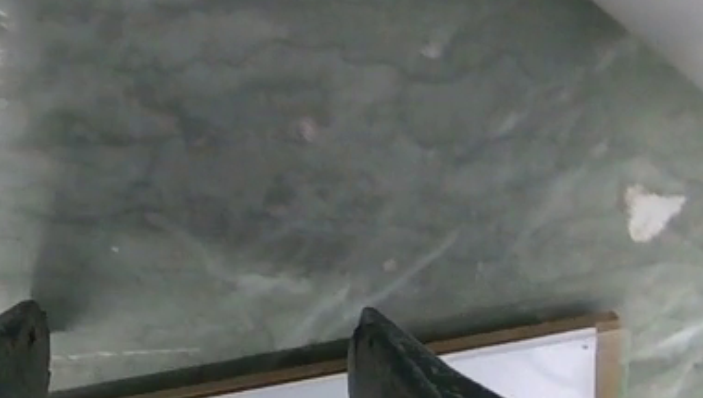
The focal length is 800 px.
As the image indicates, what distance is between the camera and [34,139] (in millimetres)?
123

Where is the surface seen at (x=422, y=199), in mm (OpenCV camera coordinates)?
(12, 0, 140)

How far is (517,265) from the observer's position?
152mm

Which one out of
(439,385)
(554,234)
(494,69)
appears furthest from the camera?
(554,234)

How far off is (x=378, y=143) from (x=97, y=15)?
49mm

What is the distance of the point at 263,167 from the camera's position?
0.132 m

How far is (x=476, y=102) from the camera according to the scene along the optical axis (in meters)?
0.131

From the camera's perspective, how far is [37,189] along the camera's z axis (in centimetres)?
12.8

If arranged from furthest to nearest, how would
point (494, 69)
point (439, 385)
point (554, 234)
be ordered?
point (554, 234)
point (494, 69)
point (439, 385)

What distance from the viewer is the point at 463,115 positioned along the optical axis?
0.132 meters

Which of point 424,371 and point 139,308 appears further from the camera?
point 139,308

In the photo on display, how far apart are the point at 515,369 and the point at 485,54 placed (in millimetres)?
67

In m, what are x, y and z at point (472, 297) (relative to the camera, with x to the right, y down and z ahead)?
(0.022, 0.019, 0.155)

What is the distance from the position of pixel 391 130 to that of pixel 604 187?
0.129ft

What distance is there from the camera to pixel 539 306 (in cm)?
15.8

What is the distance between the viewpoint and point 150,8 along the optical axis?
0.374ft

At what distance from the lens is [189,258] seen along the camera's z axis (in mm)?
141

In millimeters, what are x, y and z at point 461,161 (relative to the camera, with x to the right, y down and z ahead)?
(18, -6, 137)

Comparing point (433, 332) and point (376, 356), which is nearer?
point (376, 356)

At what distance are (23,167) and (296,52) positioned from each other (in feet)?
0.160

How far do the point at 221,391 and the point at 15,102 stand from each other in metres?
0.072
